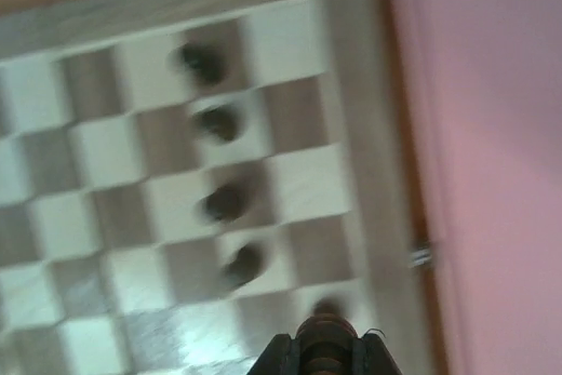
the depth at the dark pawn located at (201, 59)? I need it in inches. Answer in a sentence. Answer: Measured from the camera, the dark pawn located at (201, 59) is 7.2 in away.
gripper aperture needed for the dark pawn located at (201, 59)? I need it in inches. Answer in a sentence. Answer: Measured across, the dark pawn located at (201, 59) comes to 0.5 in.
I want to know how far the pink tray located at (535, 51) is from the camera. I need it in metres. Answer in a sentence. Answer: Relative to the camera, the pink tray located at (535, 51) sits at a depth of 0.195 m.
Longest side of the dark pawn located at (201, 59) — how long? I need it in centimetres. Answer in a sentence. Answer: From one end to the other, the dark pawn located at (201, 59) is roughly 2.1 cm.
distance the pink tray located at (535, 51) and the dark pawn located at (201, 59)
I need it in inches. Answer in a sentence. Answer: In the real scene, the pink tray located at (535, 51) and the dark pawn located at (201, 59) are separated by 6.0 in, point to point.
